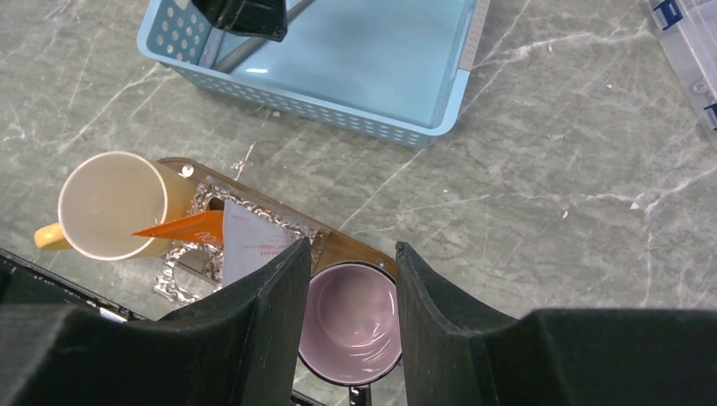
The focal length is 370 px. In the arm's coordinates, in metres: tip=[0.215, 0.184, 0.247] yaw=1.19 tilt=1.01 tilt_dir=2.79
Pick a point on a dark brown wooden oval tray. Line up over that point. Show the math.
Dark brown wooden oval tray: at (343, 240)
Where the gripper would land: (370, 249)
Error right in the image: about -0.026 m
Error up in the image: about 0.009 m
Image right, in the arm's axes = (cos(yaw), sin(yaw)) = (cos(1.19), sin(1.19)) = (0.372, 0.928)
Image up, in the arm's axes = (-sin(yaw), cos(yaw)) = (-0.928, 0.372)
Move = error right * image right + error up * image up = -0.026 * (0.372, 0.928) + 0.009 * (-0.928, 0.372) = (-0.018, -0.021) m
New position = tip + move = (0.215, 0.184) + (-0.018, -0.021) = (0.197, 0.163) m
Distance to move = sqrt((-0.018)^2 + (-0.021)^2) = 0.028 m
Lined up before the move (within 0.02 m)? 0.028 >= 0.02, so no
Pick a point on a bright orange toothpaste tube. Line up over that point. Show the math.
Bright orange toothpaste tube: at (182, 227)
Where the gripper would land: (370, 249)
Error right in the image: about -0.107 m
Error up in the image: about 0.012 m
Image right, in the arm's axes = (cos(yaw), sin(yaw)) = (cos(1.19), sin(1.19)) = (0.372, 0.928)
Image up, in the arm's axes = (-sin(yaw), cos(yaw)) = (-0.928, 0.372)
Move = error right * image right + error up * image up = -0.107 * (0.372, 0.928) + 0.012 * (-0.928, 0.372) = (-0.051, -0.095) m
New position = tip + move = (0.215, 0.184) + (-0.051, -0.095) = (0.164, 0.089) m
Distance to move = sqrt((-0.051)^2 + (-0.095)^2) = 0.108 m
Lined up before the move (within 0.02 m)? 0.108 >= 0.02, so no
